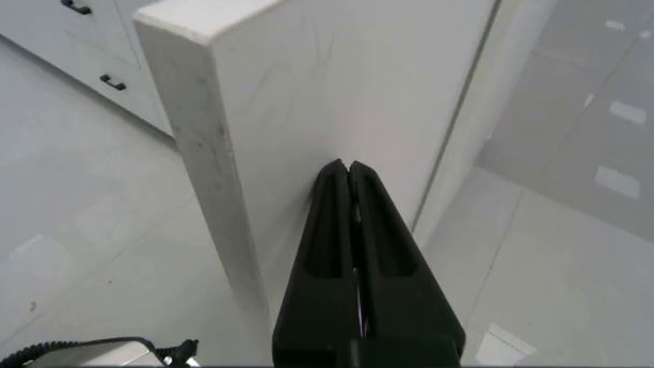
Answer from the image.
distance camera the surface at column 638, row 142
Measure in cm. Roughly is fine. I'd estimate 84 cm.
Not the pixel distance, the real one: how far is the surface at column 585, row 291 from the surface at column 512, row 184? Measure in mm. 322 mm or so.
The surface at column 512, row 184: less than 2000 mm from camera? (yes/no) yes
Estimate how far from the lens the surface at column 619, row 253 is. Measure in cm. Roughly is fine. About 83 cm from the camera.
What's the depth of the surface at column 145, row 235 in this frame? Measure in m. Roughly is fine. 0.91 m or so.
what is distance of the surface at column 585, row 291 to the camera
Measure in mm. Around 779 mm.
